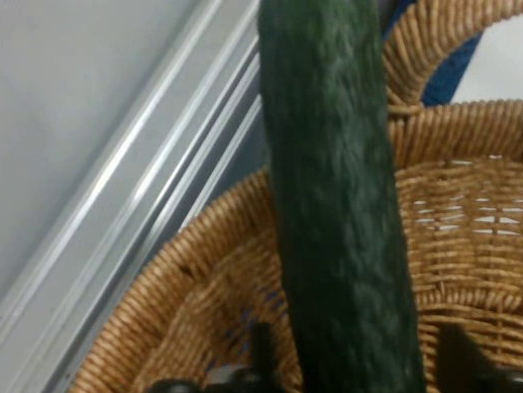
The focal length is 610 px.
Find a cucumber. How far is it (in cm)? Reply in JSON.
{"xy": [341, 241], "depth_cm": 15.9}
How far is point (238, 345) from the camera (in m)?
0.236
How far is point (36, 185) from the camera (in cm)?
34.1
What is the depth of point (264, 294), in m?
0.234
